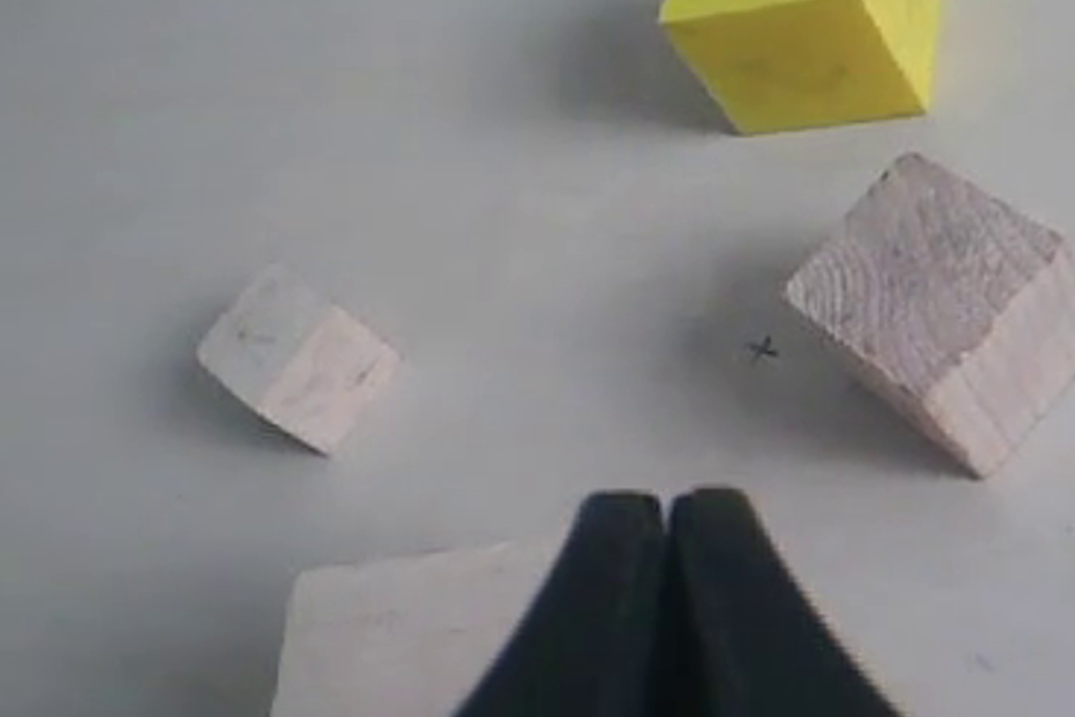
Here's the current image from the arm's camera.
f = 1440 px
**Is the breadth of the medium wooden cube at x=950, y=299 smaller than 30 millimetres?**
Nope.

**What depth would a depth sensor at the camera report for the medium wooden cube at x=950, y=299, in millimetres?**
Around 327 millimetres.

